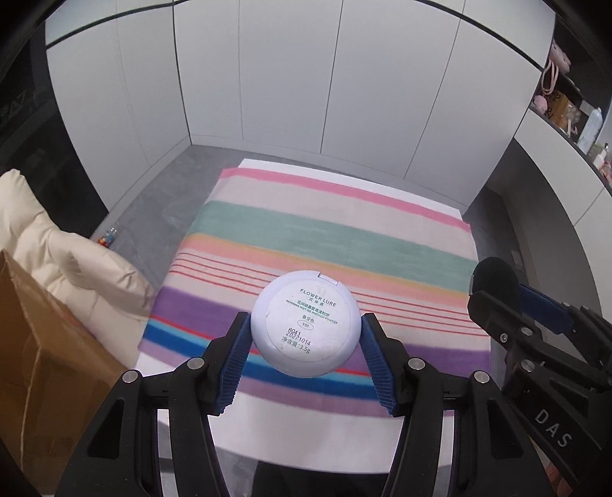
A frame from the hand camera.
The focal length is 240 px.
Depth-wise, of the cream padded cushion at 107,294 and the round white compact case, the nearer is the round white compact case.
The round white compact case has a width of 55 millimeters.
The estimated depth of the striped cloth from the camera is 393 millimeters.
